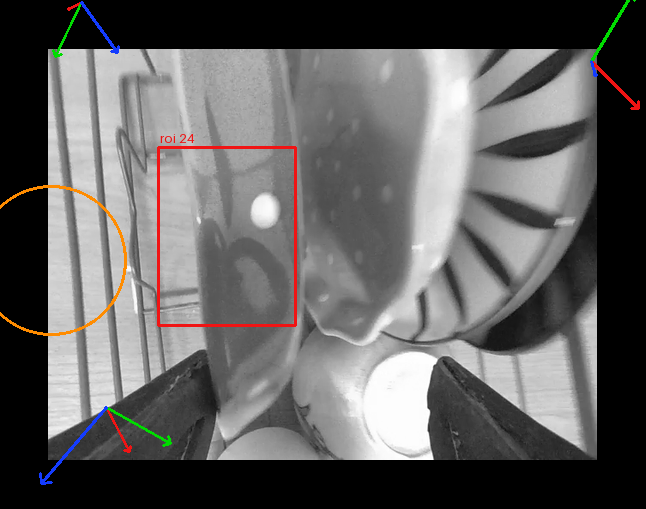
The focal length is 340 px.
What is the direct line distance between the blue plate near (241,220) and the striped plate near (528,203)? 0.099 metres
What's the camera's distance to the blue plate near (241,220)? 0.066 metres
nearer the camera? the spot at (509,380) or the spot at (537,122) The spot at (537,122)
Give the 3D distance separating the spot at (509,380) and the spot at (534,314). 0.222 metres
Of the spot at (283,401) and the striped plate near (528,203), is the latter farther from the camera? No
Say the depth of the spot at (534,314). 0.124 metres
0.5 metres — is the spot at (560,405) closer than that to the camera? Yes
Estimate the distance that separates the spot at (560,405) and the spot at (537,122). 0.319 metres
